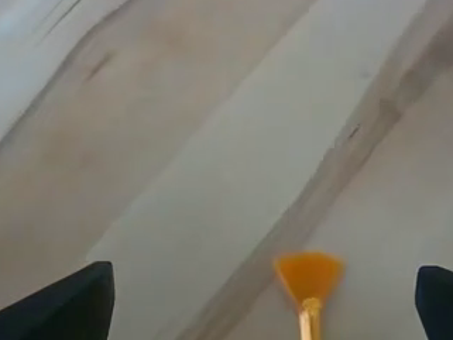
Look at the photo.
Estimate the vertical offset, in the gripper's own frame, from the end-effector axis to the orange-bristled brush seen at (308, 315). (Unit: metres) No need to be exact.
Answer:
0.04 metres down
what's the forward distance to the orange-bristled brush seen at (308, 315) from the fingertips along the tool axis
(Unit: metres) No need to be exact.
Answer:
0.04 metres
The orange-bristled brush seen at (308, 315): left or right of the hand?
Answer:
Right
